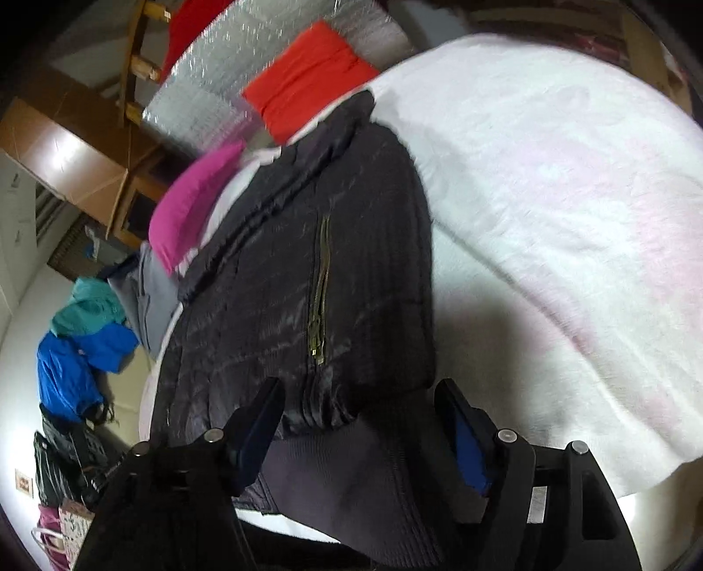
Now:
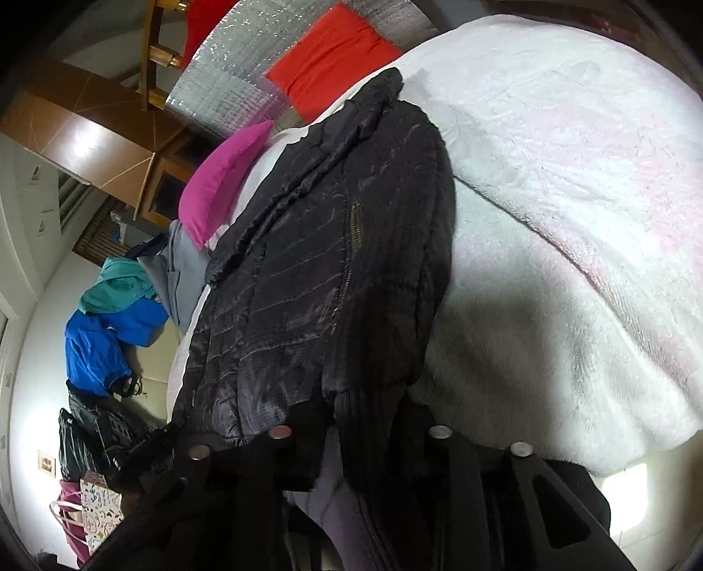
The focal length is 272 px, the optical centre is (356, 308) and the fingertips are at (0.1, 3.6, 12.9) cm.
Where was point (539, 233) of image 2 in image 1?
[523, 293]
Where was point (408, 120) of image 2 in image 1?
[378, 139]
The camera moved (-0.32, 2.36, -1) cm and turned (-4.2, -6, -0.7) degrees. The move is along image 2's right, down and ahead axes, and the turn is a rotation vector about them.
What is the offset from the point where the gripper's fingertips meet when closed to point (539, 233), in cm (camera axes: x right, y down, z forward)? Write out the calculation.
Match in image 1: (523, 293)
Lens distortion: too large to triangulate
Estimated depth ≈ 11.0 cm
Right of the camera ≈ 9.2 cm
Down from the camera ≈ -3.8 cm
From the fingertips = (right, down, depth) − fingertips = (9.2, -3.8, 11.0) − (0.1, 3.6, 12.9) = (9.1, -7.4, -1.9) cm
Between the fingers? no
